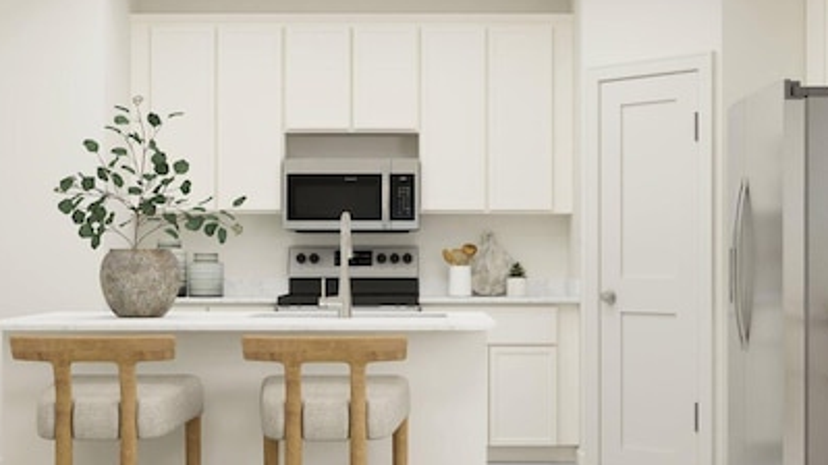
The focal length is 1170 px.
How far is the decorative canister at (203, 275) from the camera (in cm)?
654.7
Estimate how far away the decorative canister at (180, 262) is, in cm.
662.9
